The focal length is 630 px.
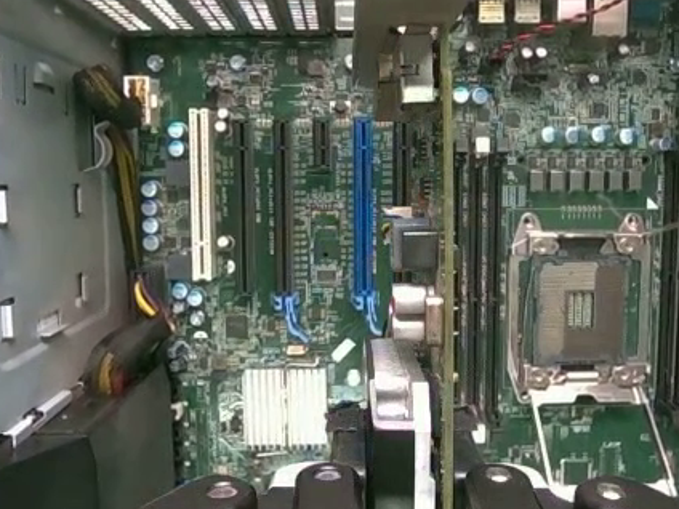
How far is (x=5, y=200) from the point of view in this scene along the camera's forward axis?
0.214m

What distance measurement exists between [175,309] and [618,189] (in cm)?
24.0

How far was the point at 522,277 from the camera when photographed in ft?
1.091

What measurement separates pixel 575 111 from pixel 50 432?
0.283 m

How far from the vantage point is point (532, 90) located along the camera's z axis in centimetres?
32.3

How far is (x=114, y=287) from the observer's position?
1.039 feet

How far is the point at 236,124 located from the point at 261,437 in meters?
0.165

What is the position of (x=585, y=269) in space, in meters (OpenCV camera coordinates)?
(0.131, 0.008, 0.331)

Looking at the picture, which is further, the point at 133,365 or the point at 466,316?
the point at 466,316

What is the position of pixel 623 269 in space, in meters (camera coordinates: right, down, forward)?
(0.152, 0.008, 0.331)

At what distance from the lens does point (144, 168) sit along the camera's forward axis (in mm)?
329

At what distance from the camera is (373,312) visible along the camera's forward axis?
1.077 feet

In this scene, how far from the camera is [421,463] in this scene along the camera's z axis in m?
0.119

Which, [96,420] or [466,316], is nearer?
[96,420]

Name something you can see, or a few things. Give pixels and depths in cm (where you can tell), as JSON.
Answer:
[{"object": "open processor socket", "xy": [582, 308], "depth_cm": 33.5}, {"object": "motherboard", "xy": [325, 245], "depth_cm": 33.3}, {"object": "gpu", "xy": [444, 261]}]

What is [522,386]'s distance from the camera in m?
0.337

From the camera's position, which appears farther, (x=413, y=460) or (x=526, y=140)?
(x=526, y=140)

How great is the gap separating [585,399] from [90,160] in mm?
274
